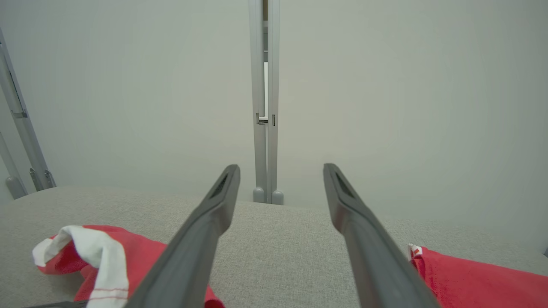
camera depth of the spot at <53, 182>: 938 millimeters.
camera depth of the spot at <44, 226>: 347 millimeters.
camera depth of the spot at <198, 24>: 611 millimeters.
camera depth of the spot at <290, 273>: 266 millimeters.
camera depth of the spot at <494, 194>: 589 millimeters.
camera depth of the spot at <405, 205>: 655 millimeters.
